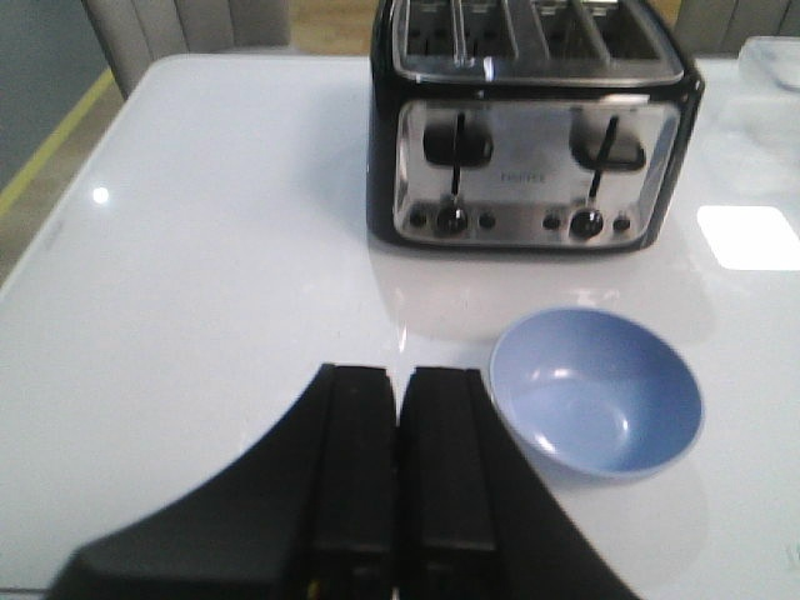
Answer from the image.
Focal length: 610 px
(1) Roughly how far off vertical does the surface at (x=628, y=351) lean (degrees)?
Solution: 24
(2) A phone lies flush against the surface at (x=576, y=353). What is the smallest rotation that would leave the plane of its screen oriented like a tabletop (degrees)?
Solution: 59
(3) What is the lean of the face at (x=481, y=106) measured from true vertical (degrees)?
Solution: 2
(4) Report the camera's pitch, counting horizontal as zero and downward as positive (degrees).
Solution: 47
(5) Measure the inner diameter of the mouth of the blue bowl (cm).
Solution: 12.2
